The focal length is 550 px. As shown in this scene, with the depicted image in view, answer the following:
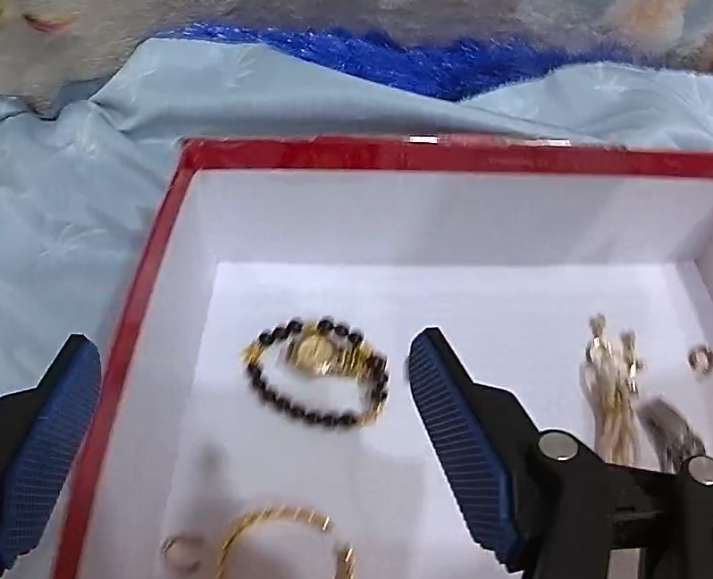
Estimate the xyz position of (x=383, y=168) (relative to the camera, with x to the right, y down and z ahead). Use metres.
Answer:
(0.014, -0.057, 0.257)

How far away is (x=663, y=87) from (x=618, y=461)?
0.263 metres

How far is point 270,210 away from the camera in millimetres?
275

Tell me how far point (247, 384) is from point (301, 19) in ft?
0.801

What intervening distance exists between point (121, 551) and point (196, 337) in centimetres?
12.3

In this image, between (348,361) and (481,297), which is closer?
(348,361)

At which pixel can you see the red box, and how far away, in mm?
[465,155], 253 mm

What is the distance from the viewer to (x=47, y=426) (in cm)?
8.1

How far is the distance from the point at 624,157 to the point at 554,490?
0.752 feet

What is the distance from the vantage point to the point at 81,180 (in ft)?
1.036

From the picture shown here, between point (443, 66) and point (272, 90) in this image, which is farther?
point (443, 66)

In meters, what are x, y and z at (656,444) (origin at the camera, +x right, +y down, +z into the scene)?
(0.158, 0.086, 0.250)

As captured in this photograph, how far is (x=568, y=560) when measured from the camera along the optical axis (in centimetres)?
6.3

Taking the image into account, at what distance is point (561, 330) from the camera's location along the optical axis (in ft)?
0.961

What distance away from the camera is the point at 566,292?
30.7cm

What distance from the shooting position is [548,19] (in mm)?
350

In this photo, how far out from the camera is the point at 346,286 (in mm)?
304

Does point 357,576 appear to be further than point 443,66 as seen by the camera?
No
